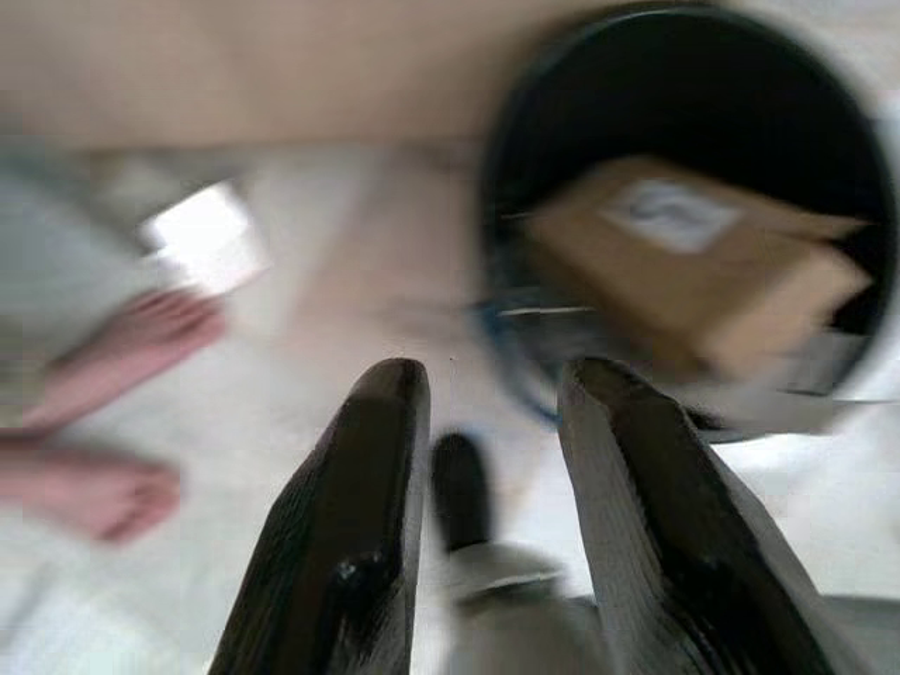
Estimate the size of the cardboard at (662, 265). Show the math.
Physical size ≈ 25.6 cm
Endpoints: (528, 224), (828, 317)
Apparent size = √((828 - 528)² + (317 - 224)²) = 314 px
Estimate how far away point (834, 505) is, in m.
0.635
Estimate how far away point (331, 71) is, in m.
0.445
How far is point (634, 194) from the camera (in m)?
0.494
